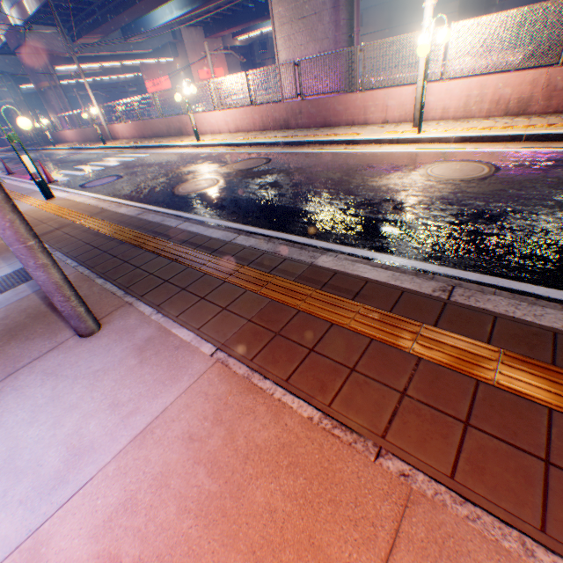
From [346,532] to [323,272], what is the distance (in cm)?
214

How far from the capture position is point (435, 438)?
155cm

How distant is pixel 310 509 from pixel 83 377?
79.4 inches

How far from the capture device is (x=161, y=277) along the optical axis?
344cm

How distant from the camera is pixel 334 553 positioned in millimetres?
1237

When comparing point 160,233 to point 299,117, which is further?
point 299,117

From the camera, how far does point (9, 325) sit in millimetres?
3082

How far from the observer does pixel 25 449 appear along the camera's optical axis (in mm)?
1859

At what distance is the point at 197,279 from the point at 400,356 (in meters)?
2.30

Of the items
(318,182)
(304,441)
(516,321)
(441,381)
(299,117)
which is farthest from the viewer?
(299,117)

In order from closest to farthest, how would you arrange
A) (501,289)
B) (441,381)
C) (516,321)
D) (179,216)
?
1. (441,381)
2. (516,321)
3. (501,289)
4. (179,216)

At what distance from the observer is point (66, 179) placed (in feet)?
38.1

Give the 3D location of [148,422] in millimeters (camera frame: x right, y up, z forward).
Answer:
(-893, -946, 1887)

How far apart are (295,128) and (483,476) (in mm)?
12633

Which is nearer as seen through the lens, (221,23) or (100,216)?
(100,216)

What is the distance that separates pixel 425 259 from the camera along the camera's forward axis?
328 centimetres

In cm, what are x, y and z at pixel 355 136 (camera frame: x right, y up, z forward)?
(232, 451, 878)

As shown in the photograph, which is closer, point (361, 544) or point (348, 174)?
point (361, 544)

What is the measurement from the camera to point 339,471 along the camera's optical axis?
149 centimetres

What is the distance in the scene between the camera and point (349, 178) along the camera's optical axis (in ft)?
20.3

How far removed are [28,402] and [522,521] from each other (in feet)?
10.4

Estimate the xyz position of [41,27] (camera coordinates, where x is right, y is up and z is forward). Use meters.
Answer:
(-22.06, 23.36, 25.91)

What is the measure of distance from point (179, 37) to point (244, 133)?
34.0 meters
